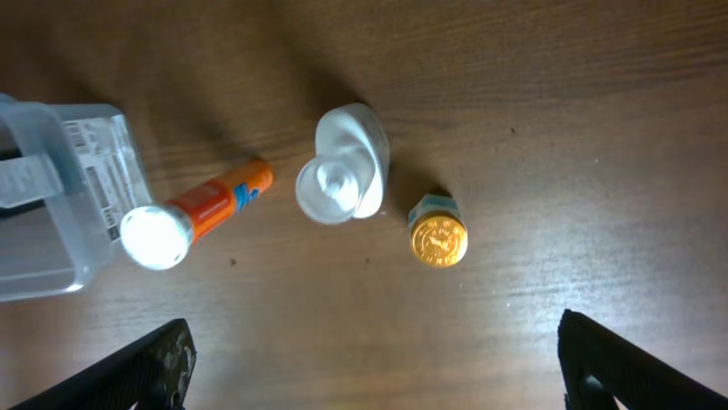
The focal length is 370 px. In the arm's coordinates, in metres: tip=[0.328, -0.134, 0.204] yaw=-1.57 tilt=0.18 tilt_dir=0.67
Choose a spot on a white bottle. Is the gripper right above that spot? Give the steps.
White bottle: pixel (342, 177)
Where the gripper would land: (391, 172)
Offset right in the picture ~ -0.016 m
Offset up in the picture ~ 0.027 m
Picture right, in the arm's axes = (cos(yaw), sin(yaw)) = (cos(-1.57), sin(-1.57)) = (0.001, -1.000)
Picture up, in the arm's axes = (-sin(yaw), cos(yaw)) = (1.000, 0.001)
Move = offset right * picture right + offset up * picture up = -0.016 * (0.001, -1.000) + 0.027 * (1.000, 0.001) = (0.027, 0.016) m
Target = tip + move = (0.328, -0.134) + (0.027, 0.016) = (0.355, -0.118) m
Length of the move = sqrt(0.027**2 + 0.016**2) = 0.031 m
Lined up (within 0.02 m)? 0.031 >= 0.02, so no
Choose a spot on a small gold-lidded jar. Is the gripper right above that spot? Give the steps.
Small gold-lidded jar: pixel (438, 232)
Where the gripper would land: (391, 172)
Offset right in the picture ~ 0.035 m
Offset up in the picture ~ -0.030 m
Picture right, in the arm's axes = (cos(yaw), sin(yaw)) = (cos(-1.57), sin(-1.57)) = (0.001, -1.000)
Picture up, in the arm's axes = (-sin(yaw), cos(yaw)) = (1.000, 0.001)
Move = offset right * picture right + offset up * picture up = 0.035 * (0.001, -1.000) + (-0.030) * (1.000, 0.001) = (-0.030, -0.035) m
Target = tip + move = (0.328, -0.134) + (-0.030, -0.035) = (0.298, -0.169) m
Length of the move = sqrt((-0.030)**2 + (-0.035)**2) = 0.046 m
Lined up (within 0.02 m)? 0.046 >= 0.02, so no
